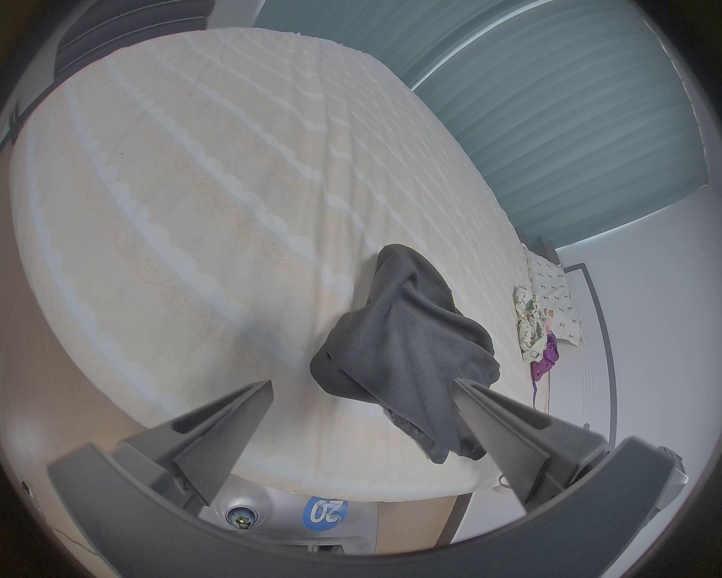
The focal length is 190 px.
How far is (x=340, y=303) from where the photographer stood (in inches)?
6.80

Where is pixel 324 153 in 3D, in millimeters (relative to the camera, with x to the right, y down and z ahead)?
(-44, -167, 209)

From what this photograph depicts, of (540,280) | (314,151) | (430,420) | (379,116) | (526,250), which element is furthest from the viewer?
(526,250)

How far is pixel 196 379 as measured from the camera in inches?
3.71

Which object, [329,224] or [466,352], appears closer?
[329,224]

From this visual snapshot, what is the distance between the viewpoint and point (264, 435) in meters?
0.108

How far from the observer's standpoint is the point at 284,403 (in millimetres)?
123

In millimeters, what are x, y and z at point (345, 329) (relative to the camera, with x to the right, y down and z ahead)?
(-10, 27, 132)

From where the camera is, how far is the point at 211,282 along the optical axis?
0.115 m

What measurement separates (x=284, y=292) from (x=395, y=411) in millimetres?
129

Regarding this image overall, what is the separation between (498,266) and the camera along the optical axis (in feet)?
1.798

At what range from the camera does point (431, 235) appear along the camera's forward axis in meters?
0.311

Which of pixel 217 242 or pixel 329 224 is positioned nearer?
pixel 217 242

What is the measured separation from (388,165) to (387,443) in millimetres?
386

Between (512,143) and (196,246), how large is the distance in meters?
1.759

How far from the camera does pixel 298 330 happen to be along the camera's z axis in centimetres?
14.4

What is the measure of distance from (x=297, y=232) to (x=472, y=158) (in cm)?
163.5

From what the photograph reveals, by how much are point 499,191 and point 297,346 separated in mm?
1817

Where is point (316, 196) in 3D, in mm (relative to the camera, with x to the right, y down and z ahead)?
(-45, -95, 187)

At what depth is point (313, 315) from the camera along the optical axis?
0.507 feet

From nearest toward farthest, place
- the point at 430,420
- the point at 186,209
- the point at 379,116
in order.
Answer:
1. the point at 186,209
2. the point at 430,420
3. the point at 379,116

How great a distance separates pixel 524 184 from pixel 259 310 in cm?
185.8

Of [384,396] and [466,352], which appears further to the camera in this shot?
[466,352]
